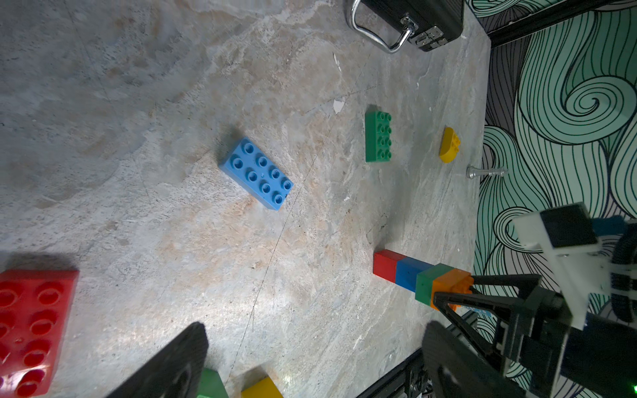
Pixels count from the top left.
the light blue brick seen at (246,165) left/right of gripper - Left.
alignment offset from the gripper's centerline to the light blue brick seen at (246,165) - Left by 6.0 cm, up by 2.7 cm.
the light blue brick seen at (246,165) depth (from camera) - 19.6 cm.
